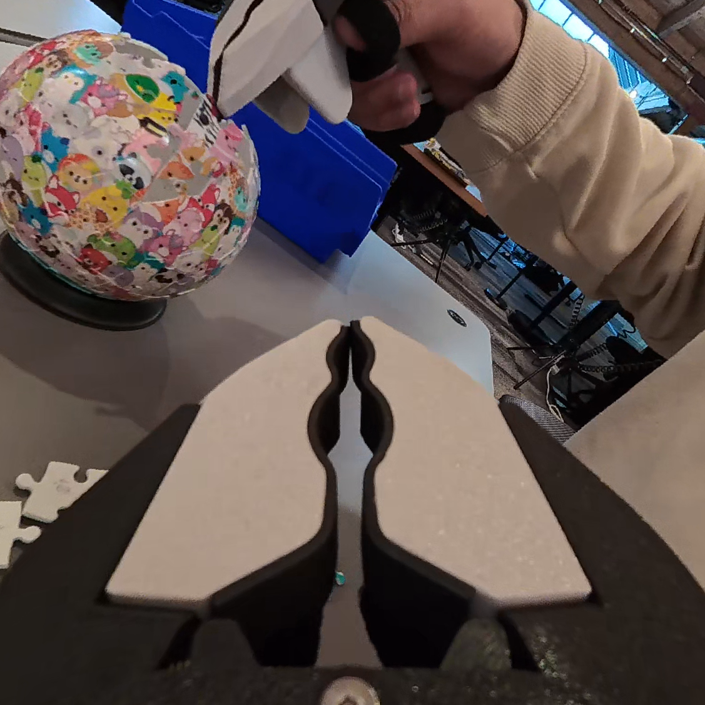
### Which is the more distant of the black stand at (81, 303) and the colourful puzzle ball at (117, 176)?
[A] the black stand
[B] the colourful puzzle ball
A

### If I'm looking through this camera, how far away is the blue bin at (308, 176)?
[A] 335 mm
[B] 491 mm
B

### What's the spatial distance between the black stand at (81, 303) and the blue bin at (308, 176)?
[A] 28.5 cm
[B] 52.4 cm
A

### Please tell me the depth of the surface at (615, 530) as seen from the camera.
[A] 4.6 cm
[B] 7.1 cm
B

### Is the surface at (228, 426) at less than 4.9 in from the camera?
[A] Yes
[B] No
A

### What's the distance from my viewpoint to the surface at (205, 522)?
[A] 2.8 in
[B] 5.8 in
A

